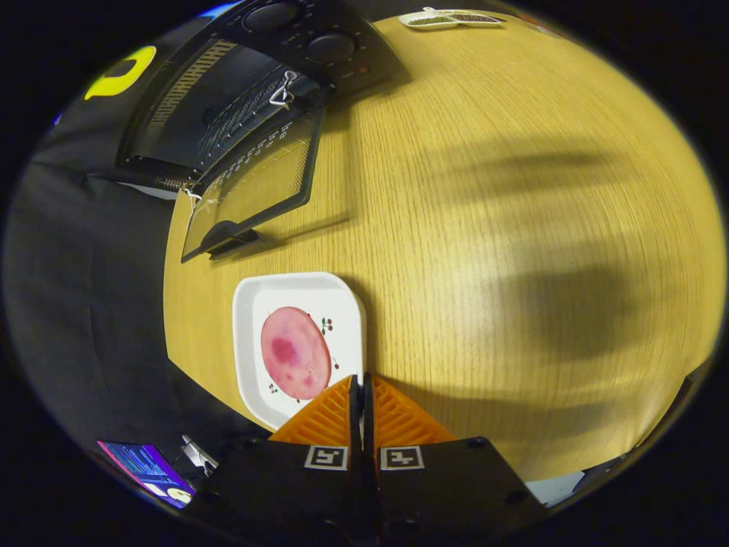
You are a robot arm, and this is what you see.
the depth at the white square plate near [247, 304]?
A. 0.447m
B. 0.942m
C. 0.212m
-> C
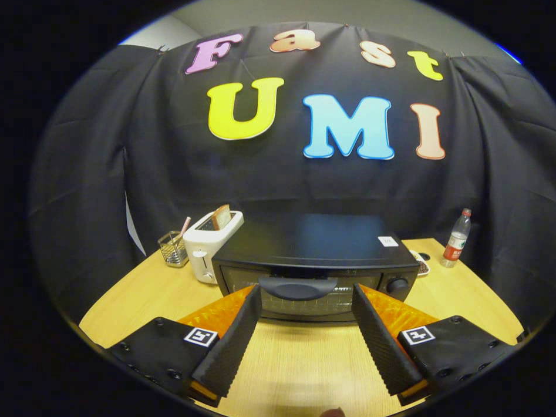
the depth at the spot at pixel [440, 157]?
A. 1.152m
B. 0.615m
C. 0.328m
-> B
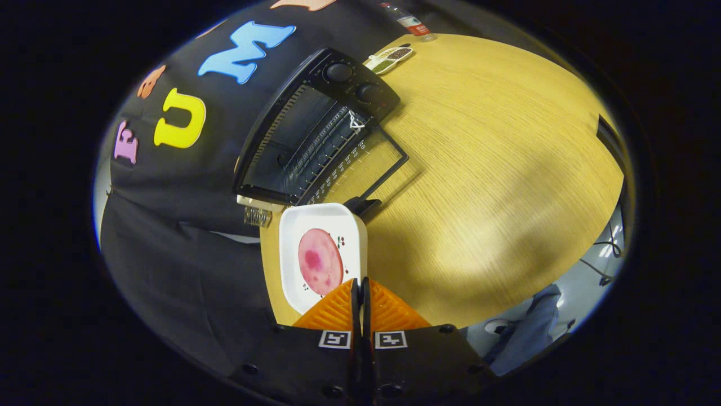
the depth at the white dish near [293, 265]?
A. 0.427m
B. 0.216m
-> B
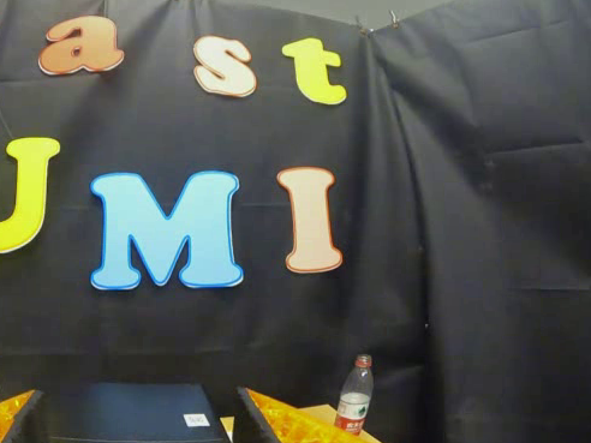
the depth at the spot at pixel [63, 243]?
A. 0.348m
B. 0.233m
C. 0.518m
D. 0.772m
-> D
